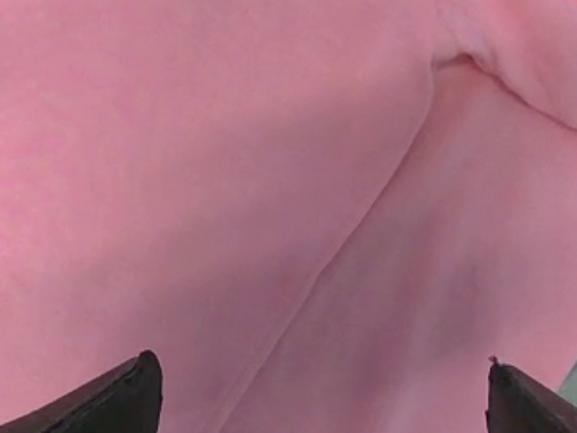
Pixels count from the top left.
depth to point <432, 32>: 8.1 inches
point <480, 62> observed depth: 8.3 inches
lens-to-point <357, 394> distance: 8.0 inches
point <155, 412> distance from lens: 5.8 inches
distance camera to point <22, 188>: 7.0 inches
point <361, 32> distance to camera: 7.9 inches
point <450, 148> camera distance: 8.2 inches
